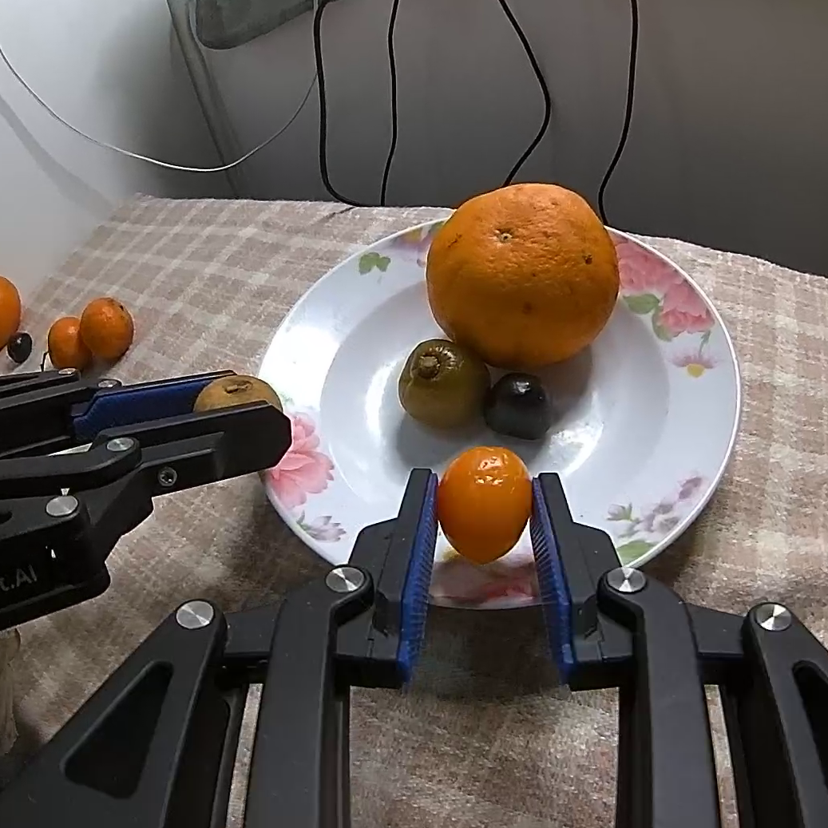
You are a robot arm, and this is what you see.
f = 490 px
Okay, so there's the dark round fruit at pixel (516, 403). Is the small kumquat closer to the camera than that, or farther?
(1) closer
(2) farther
(1) closer
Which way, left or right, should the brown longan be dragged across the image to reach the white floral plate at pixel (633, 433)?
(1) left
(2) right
(2) right
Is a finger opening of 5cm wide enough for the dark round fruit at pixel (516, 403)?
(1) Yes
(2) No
(1) Yes
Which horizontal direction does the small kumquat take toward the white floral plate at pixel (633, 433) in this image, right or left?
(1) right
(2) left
(1) right
